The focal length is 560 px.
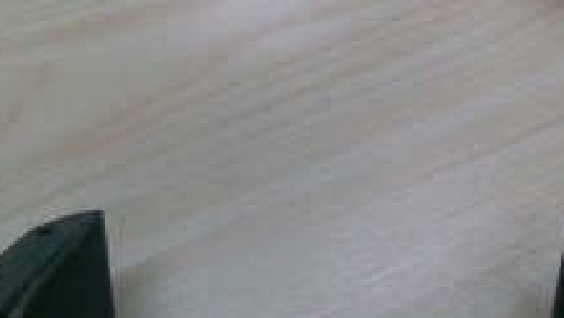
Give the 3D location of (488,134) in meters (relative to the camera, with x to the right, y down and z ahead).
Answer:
(0.047, -0.005, 0.126)

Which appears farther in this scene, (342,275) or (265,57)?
(265,57)

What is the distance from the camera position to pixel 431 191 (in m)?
0.118

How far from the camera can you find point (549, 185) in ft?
0.391

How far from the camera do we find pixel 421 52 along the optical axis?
0.459 feet

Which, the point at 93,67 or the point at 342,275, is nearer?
the point at 342,275

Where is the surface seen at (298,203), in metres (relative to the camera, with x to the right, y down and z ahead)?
(0.003, 0.009, 0.116)

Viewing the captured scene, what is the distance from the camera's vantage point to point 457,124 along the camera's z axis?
128 millimetres

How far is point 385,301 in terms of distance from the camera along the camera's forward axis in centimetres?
10.5

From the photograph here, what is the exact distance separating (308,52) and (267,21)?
1.5 cm

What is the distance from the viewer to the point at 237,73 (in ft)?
0.445

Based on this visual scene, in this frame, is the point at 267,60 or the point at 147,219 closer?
the point at 147,219

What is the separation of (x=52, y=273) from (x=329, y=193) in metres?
0.062

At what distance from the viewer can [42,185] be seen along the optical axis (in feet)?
0.388

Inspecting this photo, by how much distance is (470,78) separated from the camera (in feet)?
0.445

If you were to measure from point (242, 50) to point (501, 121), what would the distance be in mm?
64

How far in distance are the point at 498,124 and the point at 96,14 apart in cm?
10.3

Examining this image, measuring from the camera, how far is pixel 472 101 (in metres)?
0.132

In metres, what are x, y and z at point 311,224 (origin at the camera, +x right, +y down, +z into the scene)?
(0.006, 0.014, 0.114)

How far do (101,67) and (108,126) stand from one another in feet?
0.059
